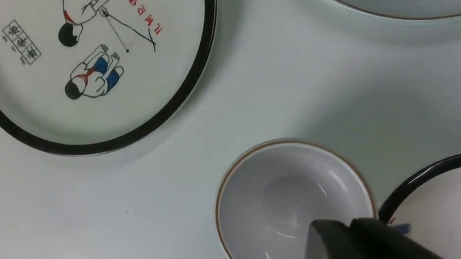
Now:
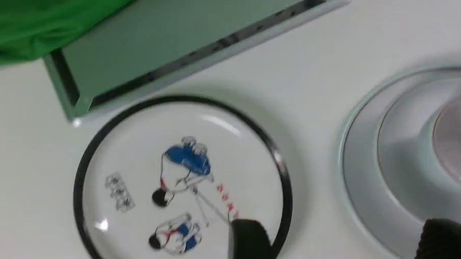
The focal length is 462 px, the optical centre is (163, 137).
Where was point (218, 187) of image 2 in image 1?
[131, 1]
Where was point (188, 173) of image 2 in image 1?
out of view
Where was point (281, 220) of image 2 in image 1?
[207, 12]
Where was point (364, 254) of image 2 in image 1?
[326, 32]
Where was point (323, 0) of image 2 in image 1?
out of view
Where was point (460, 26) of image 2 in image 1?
out of view
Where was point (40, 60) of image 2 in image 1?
out of view
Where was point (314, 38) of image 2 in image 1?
out of view
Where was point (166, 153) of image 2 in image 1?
out of view
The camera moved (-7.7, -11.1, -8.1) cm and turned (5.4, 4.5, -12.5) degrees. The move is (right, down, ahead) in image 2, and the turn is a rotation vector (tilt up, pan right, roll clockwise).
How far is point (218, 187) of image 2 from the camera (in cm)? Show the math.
Match in image 1: (131, 1)
Lens distortion: small
With the camera's turn undone = (131, 1) rotated by (-5.4, -4.5, 12.5) degrees = (121, 39)
Parallax in y = 39 - 187 = -148 px
Pixels from centre = 39 - 137 = -98 px
Depth = (focal length * move down - pixels from centre * move ahead) / parallax = (462 * (-11.1) - (-98) * (-8.1)) / (-148) = (-5128.2 - 793.8) / (-148) = -5922 / (-148) = 40.0 cm
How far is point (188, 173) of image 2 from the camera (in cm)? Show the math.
Match in image 1: out of view, so can't triangulate
Depth ~ 40.9 cm
